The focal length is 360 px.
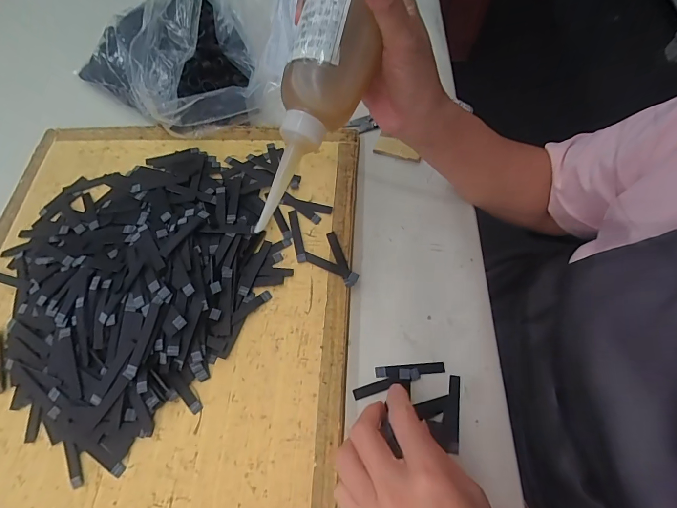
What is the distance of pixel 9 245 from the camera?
378 mm

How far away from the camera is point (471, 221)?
1.237ft

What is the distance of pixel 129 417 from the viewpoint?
29.9cm

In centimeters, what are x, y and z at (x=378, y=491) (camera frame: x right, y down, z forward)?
(2.5, 14.5, 21.8)

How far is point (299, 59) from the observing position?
22.3 centimetres

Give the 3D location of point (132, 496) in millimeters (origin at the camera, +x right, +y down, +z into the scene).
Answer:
(-161, 190, 281)

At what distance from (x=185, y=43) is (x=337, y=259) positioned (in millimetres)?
278

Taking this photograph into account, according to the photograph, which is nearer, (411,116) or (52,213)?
(411,116)

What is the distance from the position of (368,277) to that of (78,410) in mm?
275

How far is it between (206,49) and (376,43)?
0.307m

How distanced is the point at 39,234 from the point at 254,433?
1.019 feet

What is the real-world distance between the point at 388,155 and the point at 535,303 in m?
0.239

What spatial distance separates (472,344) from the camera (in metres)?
0.326

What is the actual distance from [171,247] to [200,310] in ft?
0.216

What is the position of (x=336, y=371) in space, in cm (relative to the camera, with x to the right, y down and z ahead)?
(-0.1, 10.2, 31.1)

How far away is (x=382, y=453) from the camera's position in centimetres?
23.2

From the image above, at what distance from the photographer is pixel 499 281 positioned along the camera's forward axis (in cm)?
47.5

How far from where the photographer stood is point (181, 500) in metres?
0.279

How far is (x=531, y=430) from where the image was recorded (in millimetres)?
358

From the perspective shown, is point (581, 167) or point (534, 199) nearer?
point (581, 167)

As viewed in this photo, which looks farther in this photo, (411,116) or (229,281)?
(229,281)
